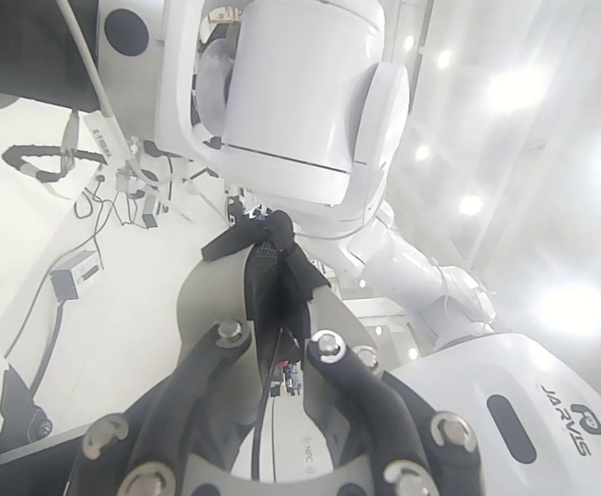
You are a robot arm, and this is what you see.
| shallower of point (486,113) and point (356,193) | Point (356,193) |
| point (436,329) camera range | 0.570 m |
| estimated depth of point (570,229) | 3.513 m |
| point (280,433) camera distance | 0.410 m |
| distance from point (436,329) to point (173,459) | 0.571 m |
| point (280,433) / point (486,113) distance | 4.981 m |
